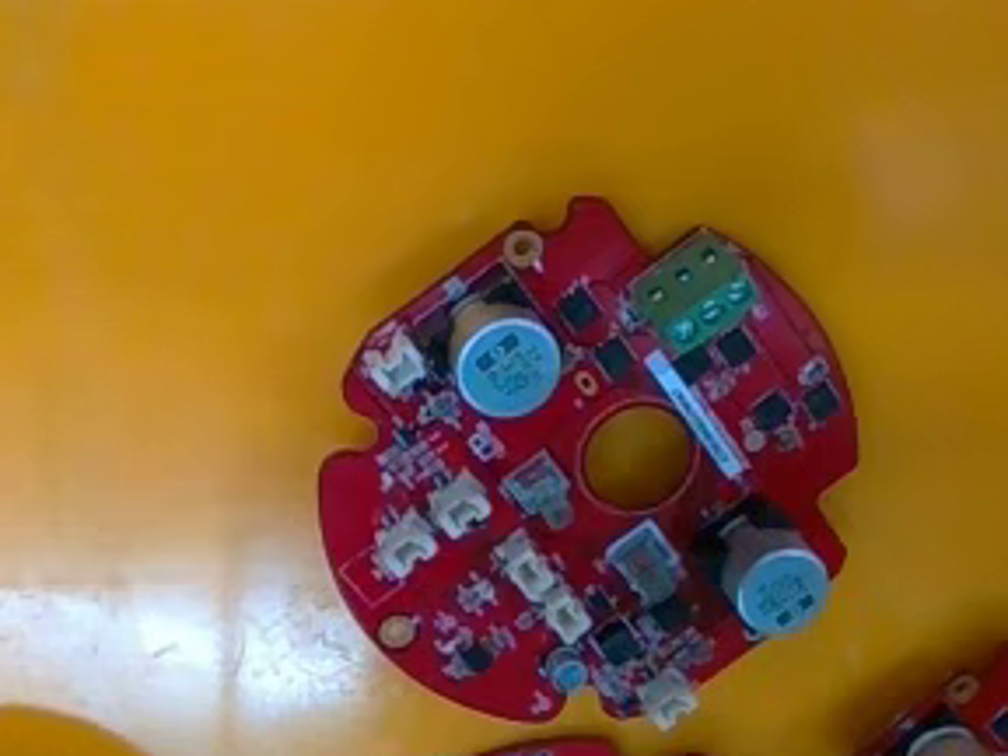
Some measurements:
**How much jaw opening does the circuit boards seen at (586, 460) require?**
9.0 cm

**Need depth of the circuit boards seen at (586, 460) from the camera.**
23.0 cm

